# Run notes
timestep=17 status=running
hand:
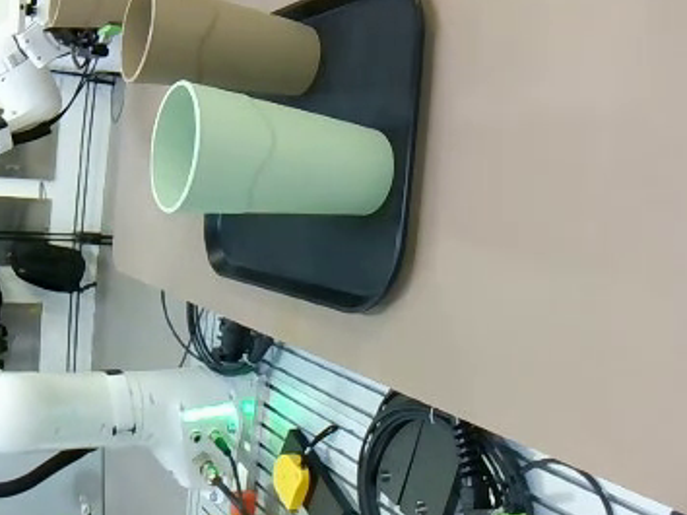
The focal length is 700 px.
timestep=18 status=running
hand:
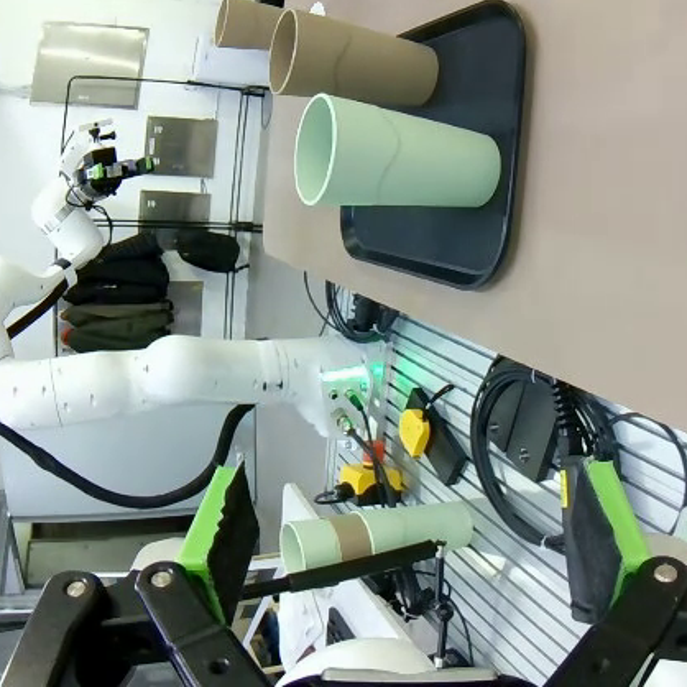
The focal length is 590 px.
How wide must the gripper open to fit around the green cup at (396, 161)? 7.4 centimetres.
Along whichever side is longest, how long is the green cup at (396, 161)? 17.7 centimetres.
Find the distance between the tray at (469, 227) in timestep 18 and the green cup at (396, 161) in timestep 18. 12.3 centimetres.
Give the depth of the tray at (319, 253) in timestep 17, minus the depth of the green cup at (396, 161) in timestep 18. 14.6 centimetres.
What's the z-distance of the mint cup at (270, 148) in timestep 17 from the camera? 43.9 centimetres.
